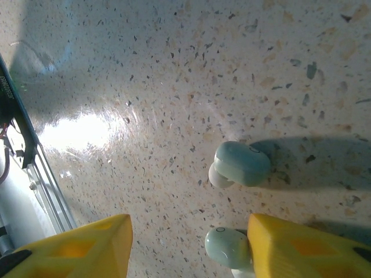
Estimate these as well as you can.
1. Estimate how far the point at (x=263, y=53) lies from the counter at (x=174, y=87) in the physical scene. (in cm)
Approximately 5 centimeters
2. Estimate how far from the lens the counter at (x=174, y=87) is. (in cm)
Approximately 11 centimeters
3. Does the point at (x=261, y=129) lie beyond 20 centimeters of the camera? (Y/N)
N
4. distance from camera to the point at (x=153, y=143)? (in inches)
Approximately 5 inches
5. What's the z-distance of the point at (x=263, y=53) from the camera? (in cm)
Approximately 8 centimeters
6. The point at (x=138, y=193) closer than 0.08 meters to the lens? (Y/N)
N
